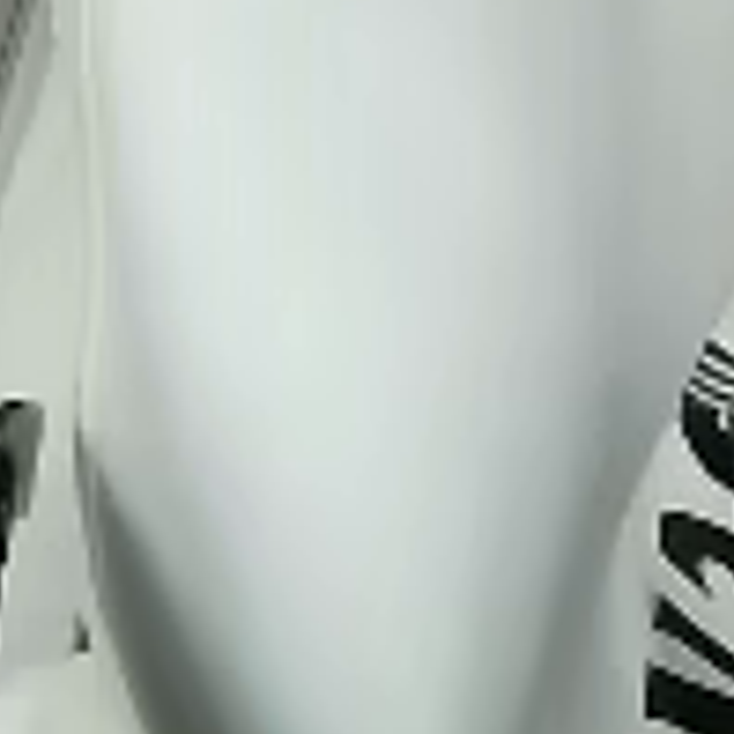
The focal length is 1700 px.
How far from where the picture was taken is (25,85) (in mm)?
617

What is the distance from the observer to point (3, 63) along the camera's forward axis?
0.630 m

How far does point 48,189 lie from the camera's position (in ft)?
1.894

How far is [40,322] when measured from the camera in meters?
0.536

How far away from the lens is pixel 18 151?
0.594 meters

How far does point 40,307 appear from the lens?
54.1 centimetres

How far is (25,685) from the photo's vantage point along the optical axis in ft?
1.435
